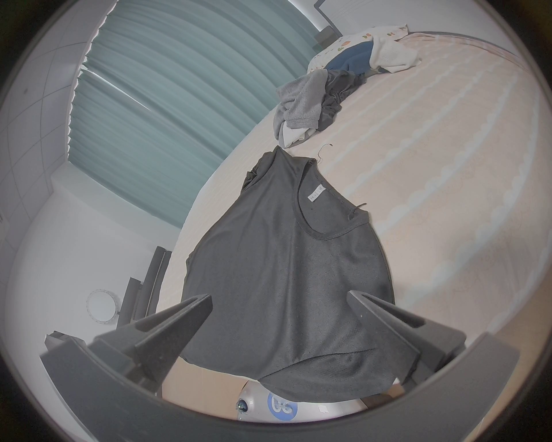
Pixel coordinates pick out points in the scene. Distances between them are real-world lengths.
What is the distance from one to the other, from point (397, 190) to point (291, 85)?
402 millimetres

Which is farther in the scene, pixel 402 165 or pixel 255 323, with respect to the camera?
pixel 255 323

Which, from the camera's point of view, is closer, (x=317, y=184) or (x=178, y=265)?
(x=317, y=184)

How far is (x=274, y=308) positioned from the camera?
189mm

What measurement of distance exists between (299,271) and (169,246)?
107.44 inches

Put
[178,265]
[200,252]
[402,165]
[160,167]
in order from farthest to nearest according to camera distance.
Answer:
[160,167] > [178,265] > [200,252] > [402,165]

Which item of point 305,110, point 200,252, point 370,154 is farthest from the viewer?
point 200,252

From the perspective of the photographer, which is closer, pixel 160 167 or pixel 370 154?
pixel 370 154

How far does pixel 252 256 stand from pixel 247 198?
0.196 m

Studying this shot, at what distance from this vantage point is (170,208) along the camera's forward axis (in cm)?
211.3

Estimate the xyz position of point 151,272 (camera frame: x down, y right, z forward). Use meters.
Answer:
(0.756, -1.842, 1.747)

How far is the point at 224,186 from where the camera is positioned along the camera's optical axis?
73.6cm

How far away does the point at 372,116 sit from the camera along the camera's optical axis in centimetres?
22.8

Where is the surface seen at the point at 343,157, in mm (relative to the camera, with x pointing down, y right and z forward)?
(-111, 120, 237)

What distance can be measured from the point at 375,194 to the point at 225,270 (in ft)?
1.086

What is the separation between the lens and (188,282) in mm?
478

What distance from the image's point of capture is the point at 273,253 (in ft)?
0.810

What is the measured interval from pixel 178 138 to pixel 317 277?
6.460 feet

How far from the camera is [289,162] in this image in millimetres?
325

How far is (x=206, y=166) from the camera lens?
171.2cm

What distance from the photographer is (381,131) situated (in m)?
0.198

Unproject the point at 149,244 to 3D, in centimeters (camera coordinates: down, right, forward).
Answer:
(37.8, -203.1, 194.7)

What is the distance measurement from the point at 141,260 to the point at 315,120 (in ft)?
9.015
